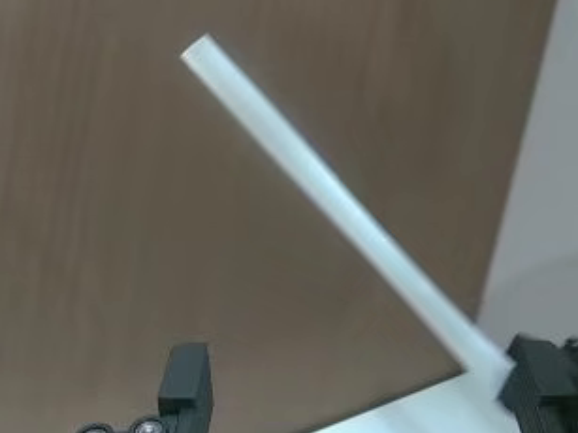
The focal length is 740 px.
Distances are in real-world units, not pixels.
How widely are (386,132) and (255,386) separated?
238 millimetres

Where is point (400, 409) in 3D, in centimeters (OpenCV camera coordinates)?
(11.6, 20.1, 76.6)

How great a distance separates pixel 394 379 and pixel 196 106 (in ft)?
1.367

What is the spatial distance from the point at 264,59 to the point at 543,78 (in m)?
0.409

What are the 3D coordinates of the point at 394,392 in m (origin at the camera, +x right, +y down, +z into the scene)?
(0.112, 0.187, 0.781)

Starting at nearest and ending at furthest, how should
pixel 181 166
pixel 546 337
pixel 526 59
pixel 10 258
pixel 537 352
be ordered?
pixel 537 352
pixel 10 258
pixel 181 166
pixel 526 59
pixel 546 337

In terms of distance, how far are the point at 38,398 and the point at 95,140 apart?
163 mm

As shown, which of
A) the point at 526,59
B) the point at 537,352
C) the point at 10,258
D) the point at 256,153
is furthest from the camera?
the point at 526,59

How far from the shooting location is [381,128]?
621mm

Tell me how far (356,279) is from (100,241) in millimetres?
271

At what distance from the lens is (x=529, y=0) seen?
0.731 m

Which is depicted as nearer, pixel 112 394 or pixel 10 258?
pixel 10 258

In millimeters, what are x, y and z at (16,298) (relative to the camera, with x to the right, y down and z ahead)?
(-154, 47, 431)

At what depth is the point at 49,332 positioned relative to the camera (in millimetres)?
454

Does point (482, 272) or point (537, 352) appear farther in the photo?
point (482, 272)

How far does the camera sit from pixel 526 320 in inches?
32.76

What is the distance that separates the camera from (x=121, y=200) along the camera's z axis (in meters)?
0.459

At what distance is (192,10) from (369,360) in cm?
40.6

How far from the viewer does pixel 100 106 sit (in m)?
0.429

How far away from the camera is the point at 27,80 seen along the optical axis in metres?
0.395

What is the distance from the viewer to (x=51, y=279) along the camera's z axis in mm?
443

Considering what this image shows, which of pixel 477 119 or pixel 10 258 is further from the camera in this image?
pixel 477 119

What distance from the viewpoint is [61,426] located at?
0.482m
